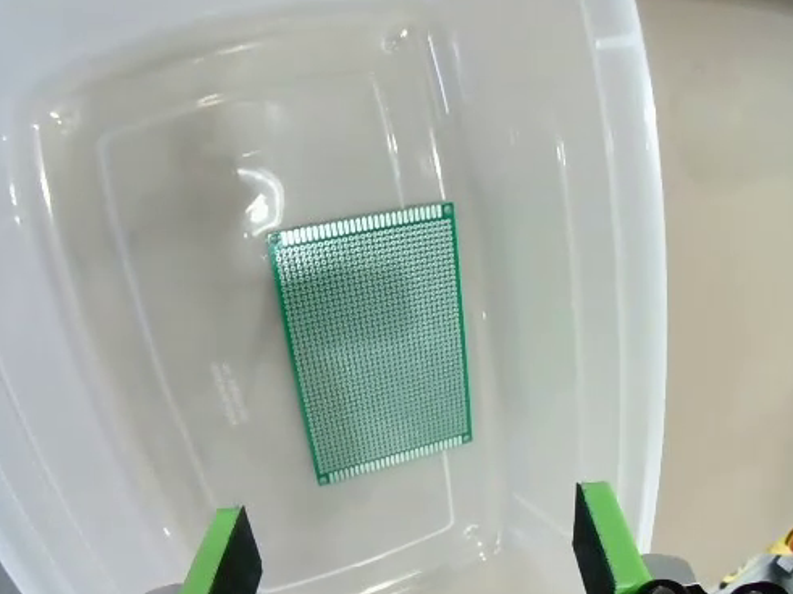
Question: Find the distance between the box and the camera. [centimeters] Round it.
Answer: 17 centimetres

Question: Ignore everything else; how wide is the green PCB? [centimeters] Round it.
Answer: 8 centimetres

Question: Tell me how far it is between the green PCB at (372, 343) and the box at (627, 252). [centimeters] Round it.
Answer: 12 centimetres

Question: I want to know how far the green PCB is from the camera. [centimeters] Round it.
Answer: 26 centimetres

